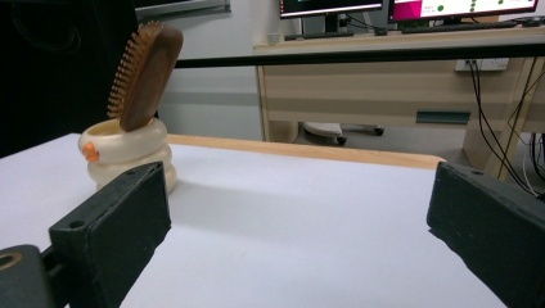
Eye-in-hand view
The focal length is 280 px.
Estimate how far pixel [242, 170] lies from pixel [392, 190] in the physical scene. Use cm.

Roughly 21.7 centimetres.

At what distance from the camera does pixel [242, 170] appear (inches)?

Roughly 17.2 inches.

